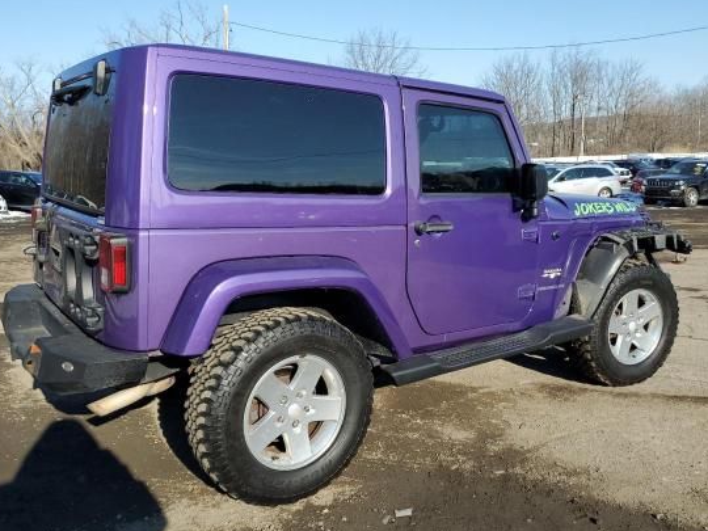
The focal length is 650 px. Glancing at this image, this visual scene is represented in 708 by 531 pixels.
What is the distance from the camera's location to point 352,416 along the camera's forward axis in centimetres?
333

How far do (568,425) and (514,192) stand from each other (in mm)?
1510

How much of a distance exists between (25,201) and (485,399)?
23327 millimetres

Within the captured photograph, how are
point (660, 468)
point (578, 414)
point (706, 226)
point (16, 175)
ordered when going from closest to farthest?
1. point (660, 468)
2. point (578, 414)
3. point (706, 226)
4. point (16, 175)

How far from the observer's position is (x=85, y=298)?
10.2ft

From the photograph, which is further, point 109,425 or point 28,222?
point 28,222

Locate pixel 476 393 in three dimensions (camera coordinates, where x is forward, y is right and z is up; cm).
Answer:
(476, 89, -93)

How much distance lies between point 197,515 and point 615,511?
6.50 feet

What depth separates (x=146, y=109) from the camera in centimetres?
281

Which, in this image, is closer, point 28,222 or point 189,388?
point 189,388

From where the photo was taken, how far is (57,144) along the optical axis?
3925 mm

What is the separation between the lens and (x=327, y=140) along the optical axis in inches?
132

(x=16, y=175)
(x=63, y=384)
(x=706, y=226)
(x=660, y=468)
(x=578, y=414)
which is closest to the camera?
(x=63, y=384)

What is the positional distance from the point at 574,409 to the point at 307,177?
98.5 inches

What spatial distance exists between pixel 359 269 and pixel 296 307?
384 mm

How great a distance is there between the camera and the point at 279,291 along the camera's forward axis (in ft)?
10.6

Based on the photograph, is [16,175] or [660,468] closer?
[660,468]

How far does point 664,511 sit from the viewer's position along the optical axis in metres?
3.15

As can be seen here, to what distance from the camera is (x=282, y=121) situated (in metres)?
3.20

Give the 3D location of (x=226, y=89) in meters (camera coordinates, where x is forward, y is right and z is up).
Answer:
(3.03, -0.60, 0.82)

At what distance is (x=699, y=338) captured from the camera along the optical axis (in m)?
6.19

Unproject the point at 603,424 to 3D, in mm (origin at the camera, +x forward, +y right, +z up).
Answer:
(4181, 1577, -1002)

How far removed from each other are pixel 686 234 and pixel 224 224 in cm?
1511
